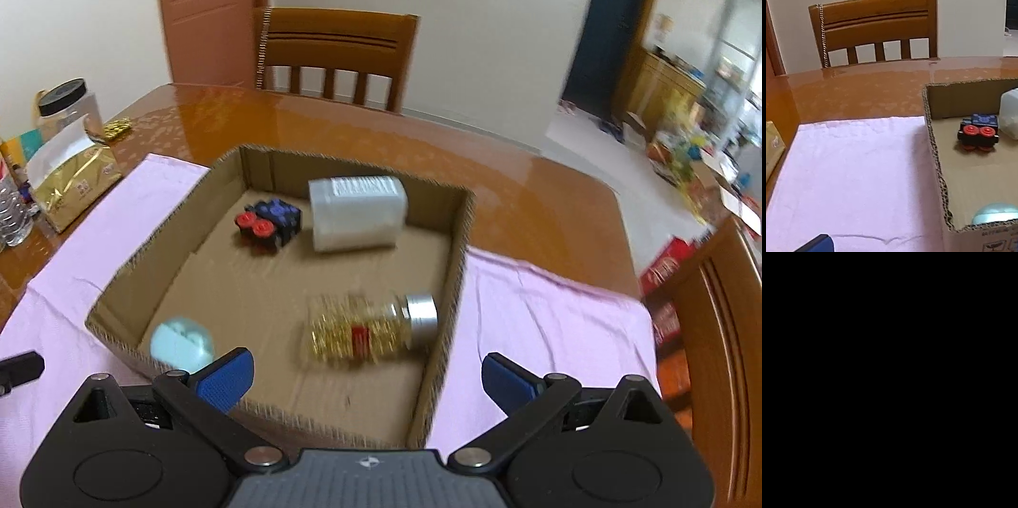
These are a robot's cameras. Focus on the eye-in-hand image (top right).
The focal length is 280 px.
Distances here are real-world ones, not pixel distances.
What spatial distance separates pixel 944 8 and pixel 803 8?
3.401ft

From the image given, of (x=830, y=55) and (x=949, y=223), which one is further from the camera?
(x=830, y=55)

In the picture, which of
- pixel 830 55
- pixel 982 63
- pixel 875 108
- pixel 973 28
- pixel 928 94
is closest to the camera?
pixel 928 94

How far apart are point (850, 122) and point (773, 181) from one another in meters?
0.154

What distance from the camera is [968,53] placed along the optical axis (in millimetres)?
2157

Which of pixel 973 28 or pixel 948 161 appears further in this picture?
pixel 973 28

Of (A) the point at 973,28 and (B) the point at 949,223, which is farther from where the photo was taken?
(A) the point at 973,28

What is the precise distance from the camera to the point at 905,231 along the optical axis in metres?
0.281

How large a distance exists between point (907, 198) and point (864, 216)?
0.053 meters

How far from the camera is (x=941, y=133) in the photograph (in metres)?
0.393

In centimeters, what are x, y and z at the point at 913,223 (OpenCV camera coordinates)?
(2.2, 10.3, 28.8)

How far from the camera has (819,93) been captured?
22.51 inches

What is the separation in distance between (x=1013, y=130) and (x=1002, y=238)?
193 millimetres

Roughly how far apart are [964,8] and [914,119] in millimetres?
1798

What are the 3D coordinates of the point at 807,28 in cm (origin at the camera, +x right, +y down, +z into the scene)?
(-65.8, -76.6, 204.7)

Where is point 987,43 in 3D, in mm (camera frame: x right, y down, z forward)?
(724, -671, 2084)

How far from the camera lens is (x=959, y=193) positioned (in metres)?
0.303

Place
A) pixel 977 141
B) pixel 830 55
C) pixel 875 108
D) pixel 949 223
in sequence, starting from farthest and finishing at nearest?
pixel 830 55 → pixel 875 108 → pixel 977 141 → pixel 949 223

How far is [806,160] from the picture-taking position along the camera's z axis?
400 mm

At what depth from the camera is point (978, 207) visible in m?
0.286

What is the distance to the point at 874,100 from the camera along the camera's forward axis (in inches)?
20.18

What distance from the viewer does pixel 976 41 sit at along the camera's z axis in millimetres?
2085

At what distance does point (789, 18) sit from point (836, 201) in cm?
204.8
